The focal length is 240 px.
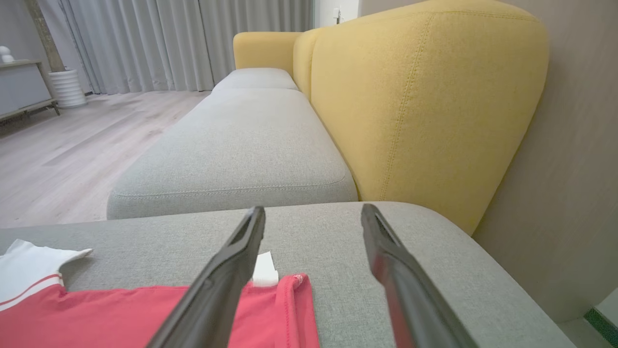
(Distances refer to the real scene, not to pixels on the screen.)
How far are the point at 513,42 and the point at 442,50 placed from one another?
0.394 feet

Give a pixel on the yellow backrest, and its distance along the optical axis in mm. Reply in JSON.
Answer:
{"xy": [414, 106], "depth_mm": 411}

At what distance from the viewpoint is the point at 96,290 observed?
0.232 m

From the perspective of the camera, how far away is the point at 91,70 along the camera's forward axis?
2873mm

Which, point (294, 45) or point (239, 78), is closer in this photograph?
point (239, 78)

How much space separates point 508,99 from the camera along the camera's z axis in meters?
0.407

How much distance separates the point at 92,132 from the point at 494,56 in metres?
2.428

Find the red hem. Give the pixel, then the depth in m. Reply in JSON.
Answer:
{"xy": [289, 310], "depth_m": 0.205}

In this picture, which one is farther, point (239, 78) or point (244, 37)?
point (244, 37)

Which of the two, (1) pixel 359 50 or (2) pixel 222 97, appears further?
(2) pixel 222 97

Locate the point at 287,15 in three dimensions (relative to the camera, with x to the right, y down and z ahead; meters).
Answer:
(-0.264, -2.194, 2.893)

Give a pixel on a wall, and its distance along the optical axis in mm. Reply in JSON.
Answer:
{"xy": [569, 193], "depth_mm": 411}

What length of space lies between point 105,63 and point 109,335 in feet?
13.087

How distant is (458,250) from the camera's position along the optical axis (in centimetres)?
31.7

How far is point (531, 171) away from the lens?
1.545 ft

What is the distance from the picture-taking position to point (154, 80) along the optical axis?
3057 millimetres

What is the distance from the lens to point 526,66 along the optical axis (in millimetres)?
384

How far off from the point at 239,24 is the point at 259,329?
354.8 cm

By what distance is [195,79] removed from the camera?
307.9cm

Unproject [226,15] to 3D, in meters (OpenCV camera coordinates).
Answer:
(-1.002, -2.138, 2.805)
